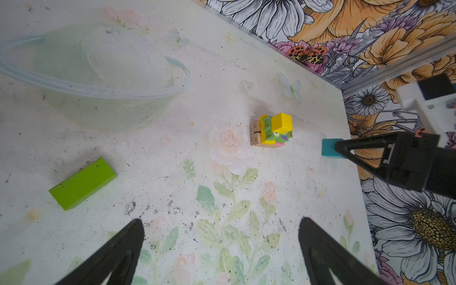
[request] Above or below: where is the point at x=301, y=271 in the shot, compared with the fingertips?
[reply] Below
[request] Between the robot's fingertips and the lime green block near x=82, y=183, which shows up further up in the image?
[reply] The lime green block near x=82, y=183
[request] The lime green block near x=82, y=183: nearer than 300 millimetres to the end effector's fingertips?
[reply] Yes
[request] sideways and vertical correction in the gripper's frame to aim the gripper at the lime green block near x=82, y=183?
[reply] Left by 172 millimetres, down by 51 millimetres
